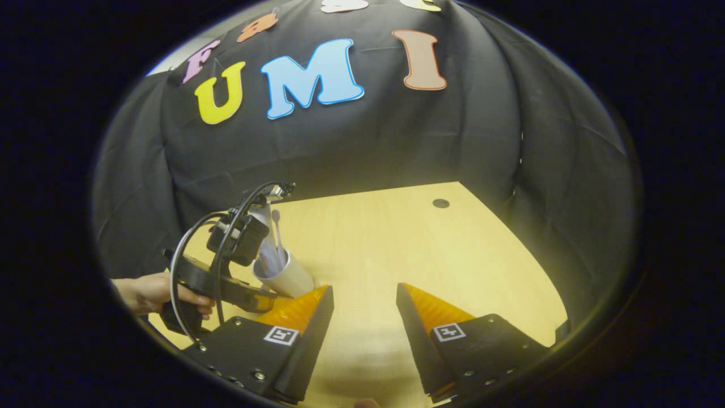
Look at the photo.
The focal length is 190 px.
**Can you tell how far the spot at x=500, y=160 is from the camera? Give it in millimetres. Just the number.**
527

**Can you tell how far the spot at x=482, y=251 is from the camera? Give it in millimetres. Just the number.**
331

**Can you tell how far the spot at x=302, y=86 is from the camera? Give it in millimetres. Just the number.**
459

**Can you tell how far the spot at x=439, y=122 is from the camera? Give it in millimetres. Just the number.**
506

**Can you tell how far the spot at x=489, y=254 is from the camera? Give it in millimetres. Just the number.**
320

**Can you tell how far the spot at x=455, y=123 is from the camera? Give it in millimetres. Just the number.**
503

